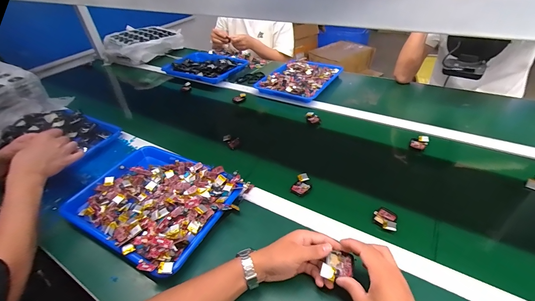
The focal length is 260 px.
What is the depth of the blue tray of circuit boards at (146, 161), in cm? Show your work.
Endpoints: (71, 196), (179, 270)
Actual span ≈ 28.4 cm
Span in pixels = √((179 - 71)² + (270 - 196)²) = 131 px
Depth = focal length × actual span / span in pixels = 260 × 28.4 / 131 = 56.4 cm
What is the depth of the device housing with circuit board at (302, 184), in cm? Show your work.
Endpoints: (306, 173), (295, 194)
Actual span ≈ 5.5 cm
Span in pixels = √((306 - 295)² + (194 - 173)²) = 24 px
Depth = focal length × actual span / span in pixels = 260 × 5.5 / 24 = 59.6 cm
